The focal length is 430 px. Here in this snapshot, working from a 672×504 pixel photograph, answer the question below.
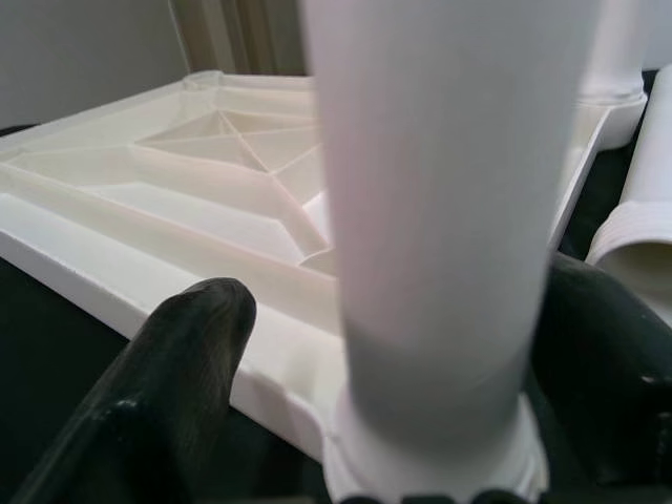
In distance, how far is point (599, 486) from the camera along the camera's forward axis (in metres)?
0.062

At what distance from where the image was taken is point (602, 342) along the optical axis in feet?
0.201

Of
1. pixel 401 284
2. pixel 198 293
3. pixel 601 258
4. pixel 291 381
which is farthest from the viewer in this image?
pixel 601 258

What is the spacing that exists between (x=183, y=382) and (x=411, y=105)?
50mm

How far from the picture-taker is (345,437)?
79mm

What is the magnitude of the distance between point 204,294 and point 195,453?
0.028 meters

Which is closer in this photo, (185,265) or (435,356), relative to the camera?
(435,356)

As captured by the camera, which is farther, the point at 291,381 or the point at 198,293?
the point at 291,381

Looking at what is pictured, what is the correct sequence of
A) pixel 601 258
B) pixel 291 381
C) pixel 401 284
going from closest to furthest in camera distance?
pixel 401 284 < pixel 291 381 < pixel 601 258

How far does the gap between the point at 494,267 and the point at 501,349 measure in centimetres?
1.5

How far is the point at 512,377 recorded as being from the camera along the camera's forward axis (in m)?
0.069

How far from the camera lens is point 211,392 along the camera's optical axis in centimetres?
7.0

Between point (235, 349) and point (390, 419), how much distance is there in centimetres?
3.2

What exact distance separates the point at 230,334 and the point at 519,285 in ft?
0.168

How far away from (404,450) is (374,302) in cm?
2.9

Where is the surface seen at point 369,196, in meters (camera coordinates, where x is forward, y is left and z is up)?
(0.056, -0.004, 0.006)

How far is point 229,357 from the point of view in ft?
0.259

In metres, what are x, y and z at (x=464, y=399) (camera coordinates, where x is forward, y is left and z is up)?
(0.065, -0.020, -0.024)

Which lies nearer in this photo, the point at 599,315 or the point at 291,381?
the point at 599,315

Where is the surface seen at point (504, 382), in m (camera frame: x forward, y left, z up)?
(0.068, -0.027, -0.022)

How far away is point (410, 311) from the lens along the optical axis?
0.194ft

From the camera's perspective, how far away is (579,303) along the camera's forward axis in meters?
0.065

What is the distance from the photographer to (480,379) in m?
0.064
